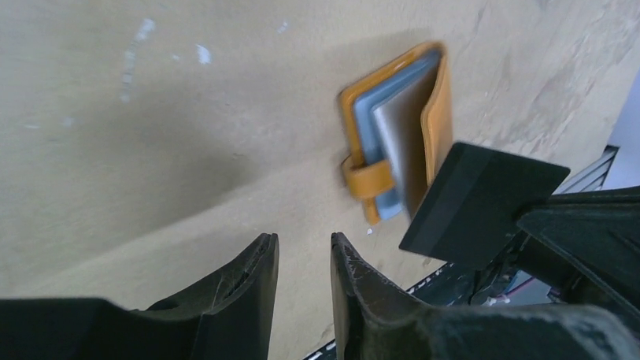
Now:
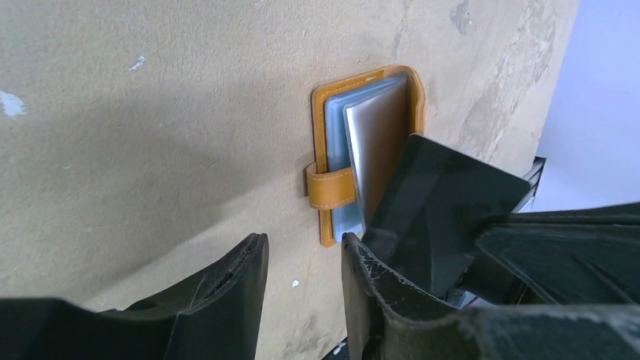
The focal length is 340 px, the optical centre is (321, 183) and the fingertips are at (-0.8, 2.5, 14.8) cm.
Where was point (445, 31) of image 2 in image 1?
[526, 6]
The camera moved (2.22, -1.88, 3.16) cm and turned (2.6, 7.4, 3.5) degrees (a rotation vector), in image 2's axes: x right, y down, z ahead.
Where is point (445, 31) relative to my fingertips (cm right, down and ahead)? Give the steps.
Match in image 1: (526, 6)
Lens distortion: small, but the shift is too small to rely on once the turn is undone
Depth by eye ≈ 24.3 cm
Right of the camera = (x − centre x) × depth ÷ focal length = (445 − 321) × 24.3 ÷ 340 = 8.9 cm
Down from the camera = (y − centre y) × depth ÷ focal length = (31 − 183) × 24.3 ÷ 340 = -10.9 cm
From the fingertips = (right, down, depth) − fingertips = (8.9, -10.9, 24.3) − (-0.8, 2.5, 14.8) = (9.7, -13.4, 9.5) cm
Between the fingers? no
